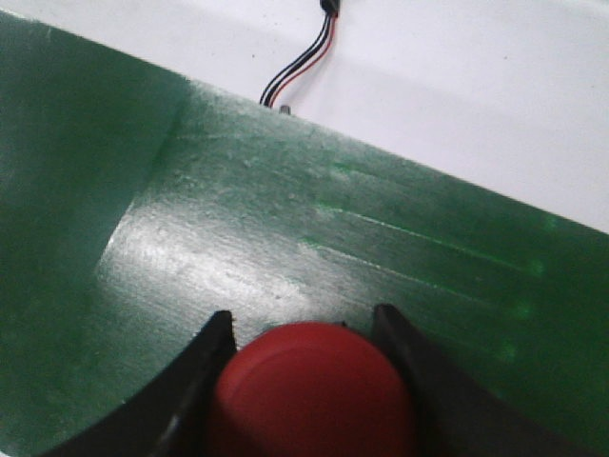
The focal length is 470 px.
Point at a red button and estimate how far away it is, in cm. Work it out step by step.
Location: (309, 389)
Endpoints: (215, 389), (405, 389)
Size in pixels = 405 - 215 = 190 px
Real size ~ 3.6 cm
Depth = focal length * real size / size in pixels = 470 * 3.6 / 190 = 8.9 cm
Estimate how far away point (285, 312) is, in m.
0.16
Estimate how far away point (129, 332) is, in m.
0.16
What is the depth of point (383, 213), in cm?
16.7
